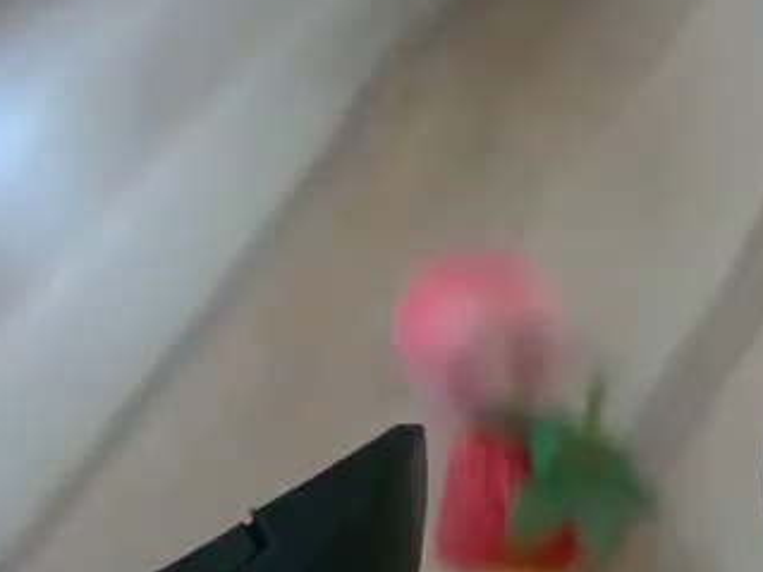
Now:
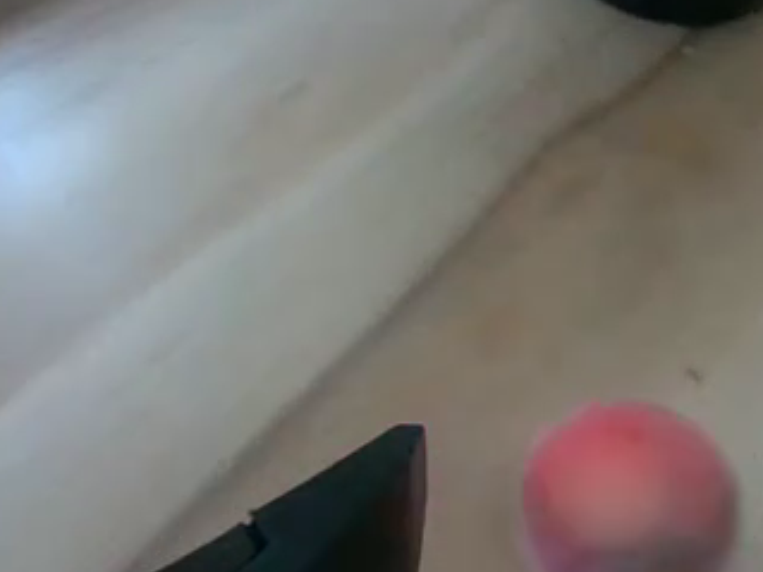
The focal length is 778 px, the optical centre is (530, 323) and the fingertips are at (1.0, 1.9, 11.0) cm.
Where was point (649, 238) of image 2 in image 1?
[477, 124]
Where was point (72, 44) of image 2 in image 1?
[12, 22]
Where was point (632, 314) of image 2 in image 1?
[468, 188]
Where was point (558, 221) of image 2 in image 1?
[405, 120]
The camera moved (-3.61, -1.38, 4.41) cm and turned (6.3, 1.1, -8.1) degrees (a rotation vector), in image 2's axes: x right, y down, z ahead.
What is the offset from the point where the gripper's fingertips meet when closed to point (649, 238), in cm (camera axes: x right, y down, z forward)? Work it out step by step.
Match in image 1: (477, 124)
Lens distortion: small
With the camera's turn undone = (477, 124) rotated by (-6.3, -1.1, 8.1) degrees = (485, 206)
Parallax in x = 485 - 649 = -164 px
Pixels from centre = 485 - 530 = -45 px
Depth = (focal length * move right - pixels from centre * move ahead) / parallax = (778 * (-3.61) - (-45) * 4.41) / (-164) = (-2808.58 - (-198.45)) / (-164) = -2610.13 / (-164) = 15.9 cm
Right of the camera = (x - centre x) * depth / focal length = (649 - 530) * 15.9 / 778 = 2.4 cm
Down from the camera = (y - centre y) * depth / focal length = (238 - 323) * 15.9 / 778 = -1.7 cm
Offset = (right, down, depth) - fingertips = (2.4, -1.7, 15.9) - (1.0, 1.9, 11.0) = (1.4, -3.6, 4.9) cm
Is that point where the fingertips would close? no
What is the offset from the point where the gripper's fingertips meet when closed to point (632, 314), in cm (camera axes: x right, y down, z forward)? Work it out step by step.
Match in image 1: (468, 188)
Lens distortion: small
With the camera's turn undone = (468, 188) rotated by (-6.3, -1.1, 8.1) degrees = (467, 266)
Parallax in x = 467 - 632 = -165 px
Pixels from centre = 467 - 530 = -63 px
Depth = (focal length * move right - pixels from centre * move ahead) / parallax = (778 * (-3.61) - (-63) * 4.41) / (-165) = (-2808.58 - (-277.83)) / (-165) = -2530.75 / (-165) = 15.3 cm
Right of the camera = (x - centre x) * depth / focal length = (632 - 530) * 15.3 / 778 = 2.0 cm
Down from the camera = (y - centre y) * depth / focal length = (314 - 323) * 15.3 / 778 = -0.2 cm
Offset = (right, down, depth) - fingertips = (2.0, -0.2, 15.3) - (1.0, 1.9, 11.0) = (1.0, -2.1, 4.3) cm
Is that point where the fingertips would close? no
